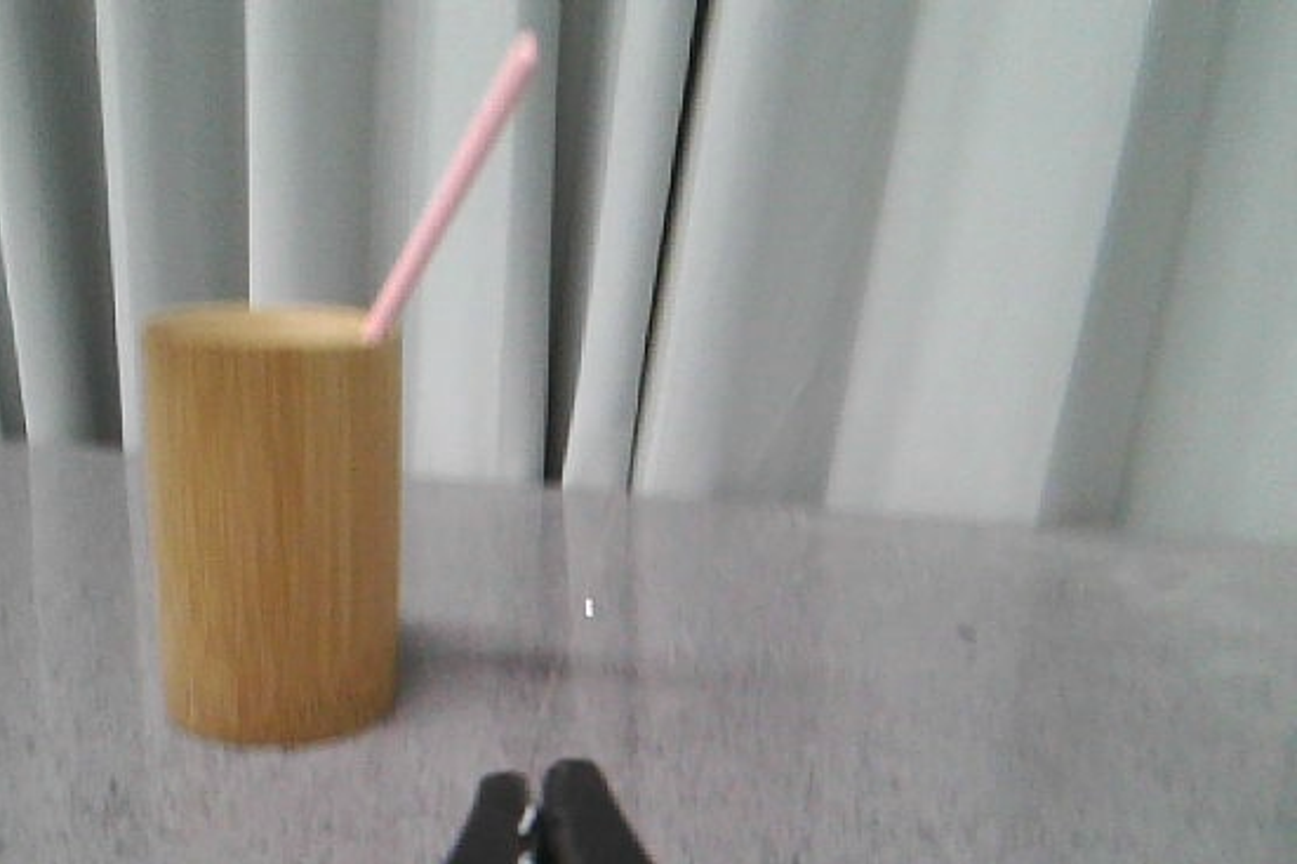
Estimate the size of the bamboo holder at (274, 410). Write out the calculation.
Physical span: about 14.8 cm
Edge pixels: (271, 309), (271, 742)
Span in the image = 742 - 309 = 433 px
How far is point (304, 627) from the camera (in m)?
0.36
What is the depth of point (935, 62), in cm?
63.6
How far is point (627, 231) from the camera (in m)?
0.66
